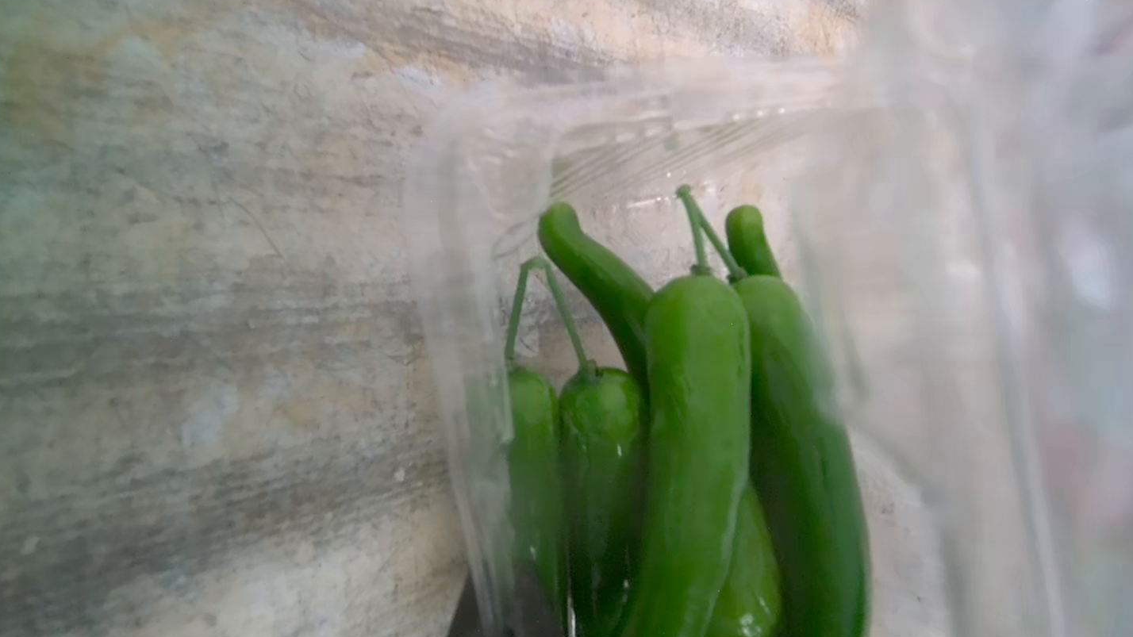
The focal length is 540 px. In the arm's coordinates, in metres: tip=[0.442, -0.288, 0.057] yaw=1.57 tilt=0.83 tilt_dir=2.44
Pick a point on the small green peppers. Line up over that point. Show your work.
Small green peppers: pixel (689, 488)
Going straight down, the gripper lands at: (402, 531)
Error right in the image ≈ 0.016 m
Error up in the image ≈ 0.020 m
Image right, in the arm's axes = (cos(yaw), sin(yaw)) = (cos(1.57), sin(1.57)) = (0.001, 1.000)
Image up, in the arm's axes = (-sin(yaw), cos(yaw)) = (-1.000, 0.001)
Move = error right * image right + error up * image up = 0.016 * (0.001, 1.000) + 0.020 * (-1.000, 0.001) = (-0.020, 0.016) m
Goal = tip + move = (0.442, -0.288) + (-0.020, 0.016) = (0.422, -0.272) m
Length of the move = sqrt((-0.020)^2 + 0.016^2) = 0.026 m
Lined up before the move (within 0.02 m)? 0.026 >= 0.02, so no
